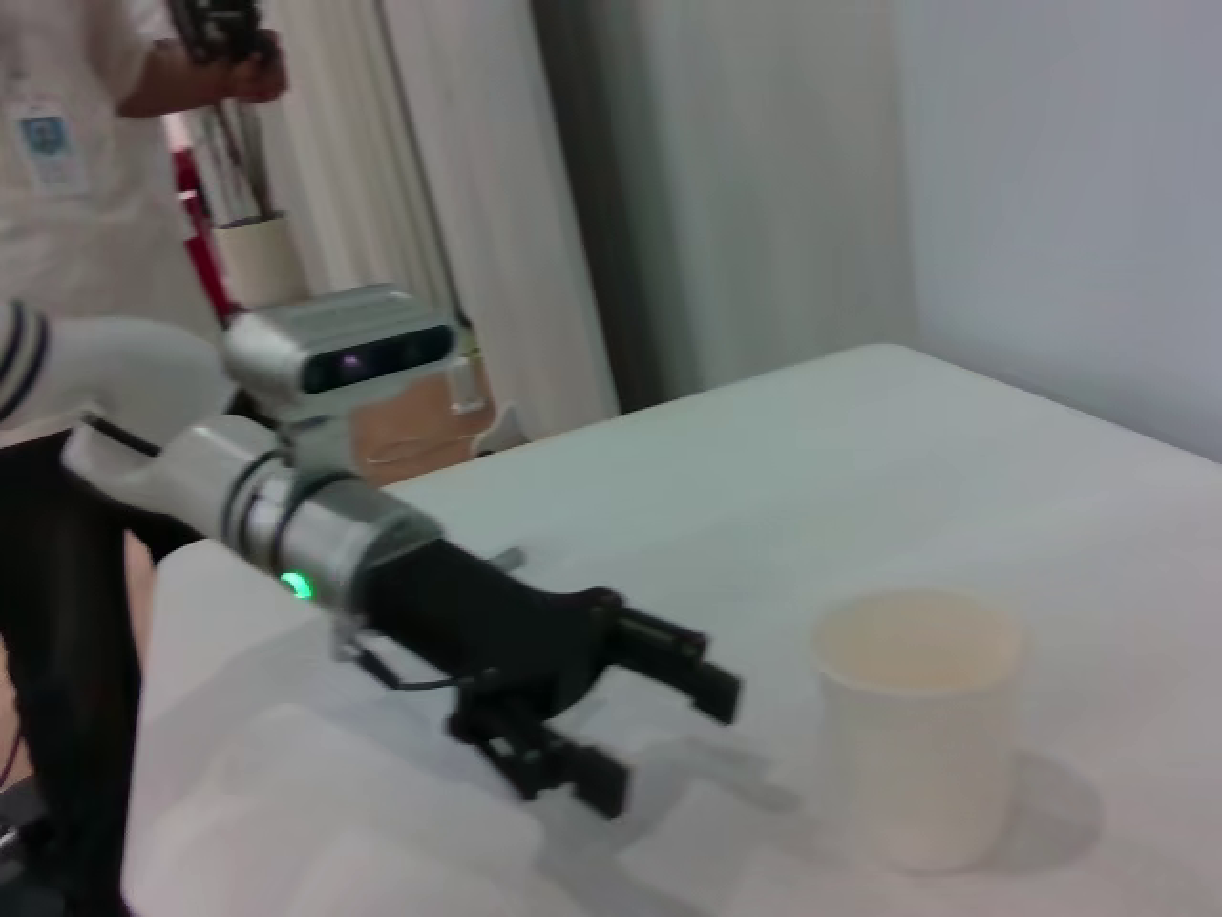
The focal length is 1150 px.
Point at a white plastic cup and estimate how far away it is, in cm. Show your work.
Position in the image: (919, 667)
Opposite edges: (919, 591), (919, 870)
Apparent size = 870 - 591 = 279 px
True size: about 10.4 cm
Depth = focal length * true size / apparent size = 1150 * 10.4 / 279 = 42.9 cm
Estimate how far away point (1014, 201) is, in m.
0.856
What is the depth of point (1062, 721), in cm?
50.0
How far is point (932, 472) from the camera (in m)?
0.752
